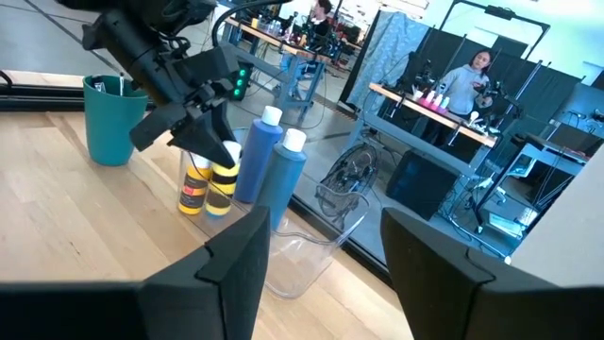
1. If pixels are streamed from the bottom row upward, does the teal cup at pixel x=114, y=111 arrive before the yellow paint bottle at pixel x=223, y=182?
no
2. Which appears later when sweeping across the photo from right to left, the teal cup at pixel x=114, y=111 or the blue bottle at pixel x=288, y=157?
the teal cup
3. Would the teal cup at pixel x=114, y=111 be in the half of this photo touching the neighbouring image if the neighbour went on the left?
yes
